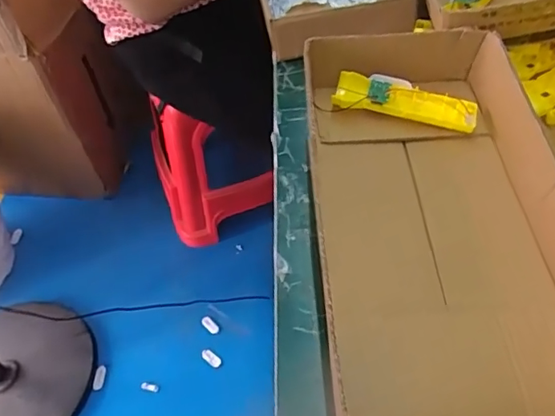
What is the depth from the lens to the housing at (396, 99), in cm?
57.8
